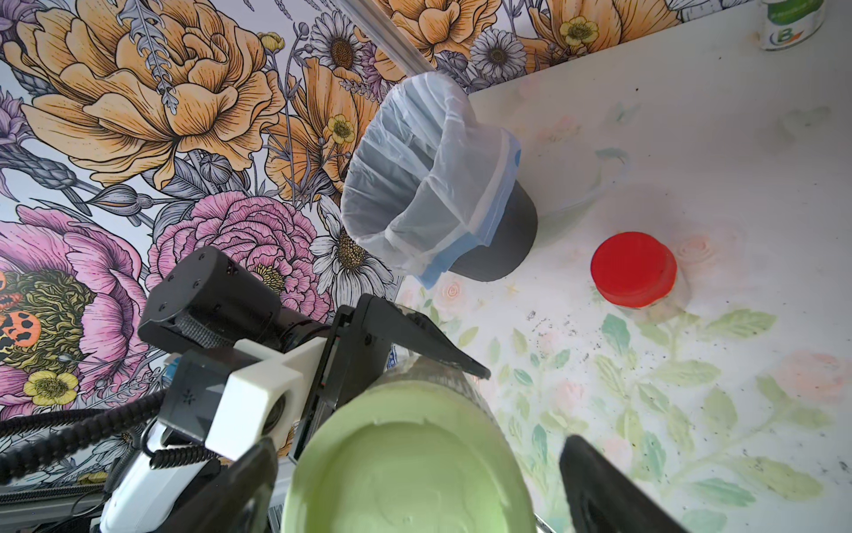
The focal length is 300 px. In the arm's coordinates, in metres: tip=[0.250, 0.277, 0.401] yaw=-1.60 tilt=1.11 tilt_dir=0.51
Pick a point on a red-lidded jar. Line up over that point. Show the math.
Red-lidded jar: at (633, 267)
Spot straight below the gripper: (663, 428)
Offset right in the image ≈ 0.032 m (as if seen from straight overhead; perspective puts the point's pixel left of the landing spot)
Offset up in the image ≈ 0.138 m
Image right, in the arm's axes = (cos(yaw), sin(yaw)) = (cos(-1.60), sin(-1.60)) = (-0.029, -1.000)
Image up, in the arm's axes = (-sin(yaw), cos(yaw)) = (1.000, -0.029)
Move = offset right · image right + offset up · image up = 0.032 · (-0.029, -1.000) + 0.138 · (1.000, -0.029) = (0.137, -0.036) m
Target = tip + move = (0.250, 0.277) + (0.137, -0.036) = (0.387, 0.241) m
Distance to move = √(0.137² + (-0.036)²) = 0.142 m
Lined up before moving (within 0.02 m)? 0.142 ≥ 0.02, so no
